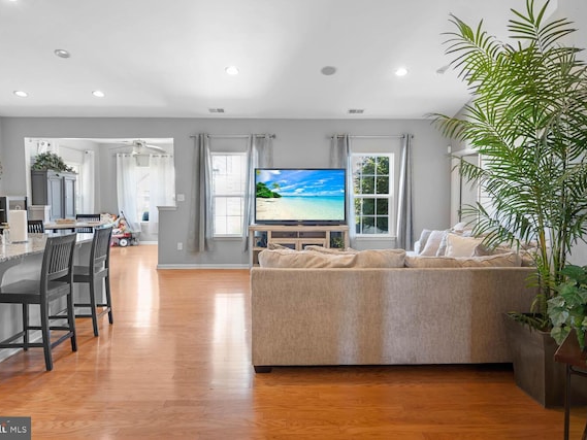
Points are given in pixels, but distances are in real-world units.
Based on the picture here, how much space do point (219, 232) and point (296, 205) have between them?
140cm

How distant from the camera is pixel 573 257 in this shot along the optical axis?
2.62m

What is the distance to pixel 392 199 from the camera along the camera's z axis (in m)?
6.89

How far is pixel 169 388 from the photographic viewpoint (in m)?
2.48

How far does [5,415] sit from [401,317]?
7.57 feet

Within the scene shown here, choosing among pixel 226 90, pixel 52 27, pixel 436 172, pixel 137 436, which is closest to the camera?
pixel 137 436

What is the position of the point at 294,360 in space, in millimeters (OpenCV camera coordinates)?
(6, 907, 2684)

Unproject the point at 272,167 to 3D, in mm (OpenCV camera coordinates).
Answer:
(-333, -846, 6673)

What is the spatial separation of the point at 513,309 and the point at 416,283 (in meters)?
0.66

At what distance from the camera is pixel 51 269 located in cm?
275

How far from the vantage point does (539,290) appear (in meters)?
2.71

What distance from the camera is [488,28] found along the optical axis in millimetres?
4362

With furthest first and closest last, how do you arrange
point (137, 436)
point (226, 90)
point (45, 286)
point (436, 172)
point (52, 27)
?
point (436, 172)
point (226, 90)
point (52, 27)
point (45, 286)
point (137, 436)

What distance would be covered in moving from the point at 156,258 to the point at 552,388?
697cm

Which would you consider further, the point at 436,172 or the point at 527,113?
the point at 436,172

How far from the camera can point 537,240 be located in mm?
2498

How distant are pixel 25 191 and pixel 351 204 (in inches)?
205

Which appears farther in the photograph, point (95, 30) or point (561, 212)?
point (95, 30)

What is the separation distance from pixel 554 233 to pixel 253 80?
13.6 ft

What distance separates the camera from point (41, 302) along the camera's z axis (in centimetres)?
263

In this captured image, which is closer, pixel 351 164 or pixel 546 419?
pixel 546 419

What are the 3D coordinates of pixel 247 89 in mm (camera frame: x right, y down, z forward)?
(-636, -1792, 5674)

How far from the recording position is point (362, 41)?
4589 mm
